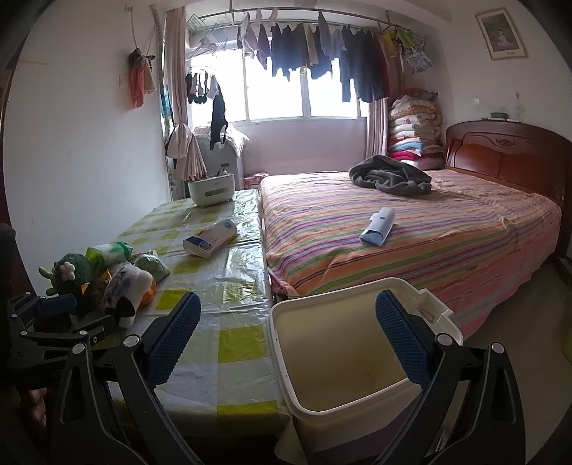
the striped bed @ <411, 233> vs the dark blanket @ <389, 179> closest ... The striped bed
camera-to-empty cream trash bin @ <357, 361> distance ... 26.5 centimeters
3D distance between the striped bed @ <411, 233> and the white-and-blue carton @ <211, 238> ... 46.3 centimeters
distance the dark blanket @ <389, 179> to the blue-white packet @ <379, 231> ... 60.5 centimeters
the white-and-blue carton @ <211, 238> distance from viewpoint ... 47.3 centimeters
